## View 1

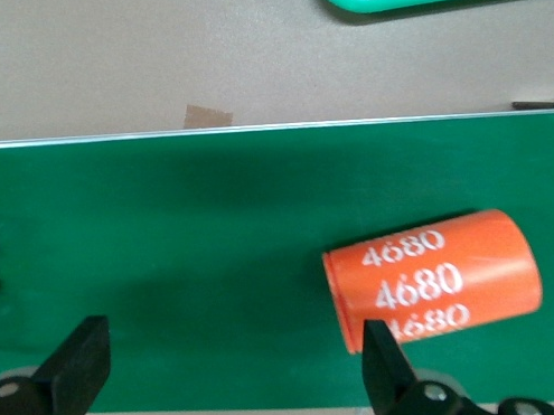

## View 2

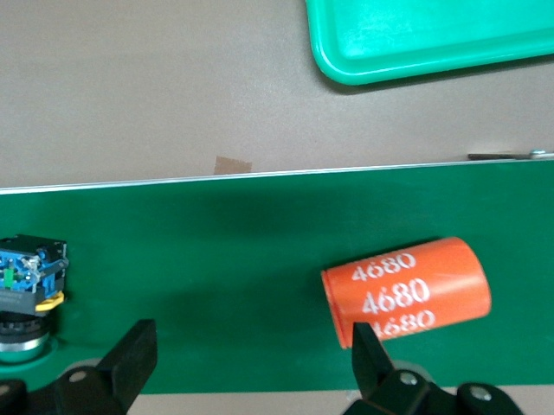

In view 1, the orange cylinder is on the right.
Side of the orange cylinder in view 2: right.
